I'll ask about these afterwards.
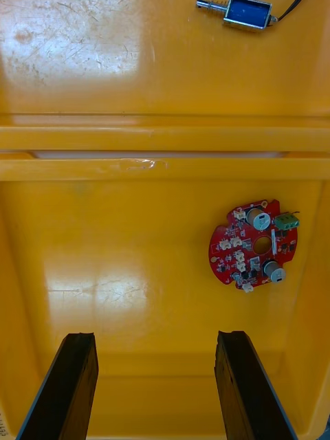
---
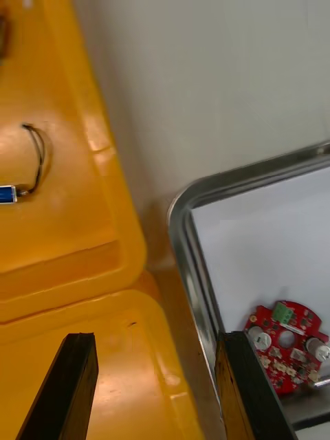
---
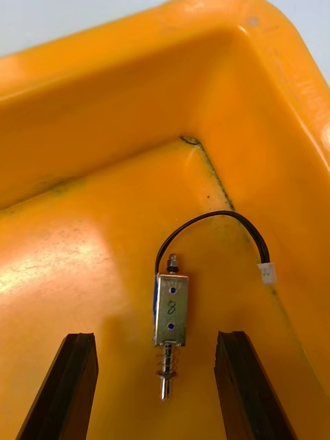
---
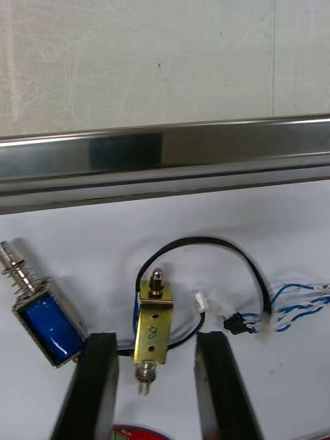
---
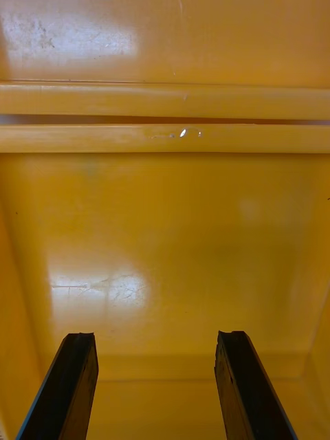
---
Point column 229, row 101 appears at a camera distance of 13.9 centimeters.
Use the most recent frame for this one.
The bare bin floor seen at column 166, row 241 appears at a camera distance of 23.7 centimeters.
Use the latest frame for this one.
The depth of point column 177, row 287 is 25.6 centimeters.
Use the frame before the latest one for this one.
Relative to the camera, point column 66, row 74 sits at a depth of 9.7 centimeters.
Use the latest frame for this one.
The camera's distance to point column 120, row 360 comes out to 29.0 centimeters.
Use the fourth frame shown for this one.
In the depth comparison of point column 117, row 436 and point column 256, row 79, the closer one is point column 256, row 79.
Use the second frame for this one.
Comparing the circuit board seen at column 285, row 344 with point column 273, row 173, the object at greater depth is the circuit board seen at column 285, row 344.
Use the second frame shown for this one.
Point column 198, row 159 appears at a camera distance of 24.0 centimeters.
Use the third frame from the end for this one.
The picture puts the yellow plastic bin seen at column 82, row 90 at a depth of 8.8 centimeters.
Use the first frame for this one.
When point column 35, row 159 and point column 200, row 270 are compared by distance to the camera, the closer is point column 35, row 159.
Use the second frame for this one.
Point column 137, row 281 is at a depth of 19.0 centimeters.
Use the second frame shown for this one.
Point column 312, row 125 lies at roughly 23.9 centimeters from the camera.
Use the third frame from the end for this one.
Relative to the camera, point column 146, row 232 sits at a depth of 14.1 centimeters.
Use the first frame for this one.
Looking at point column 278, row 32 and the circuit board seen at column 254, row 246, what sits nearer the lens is point column 278, row 32.
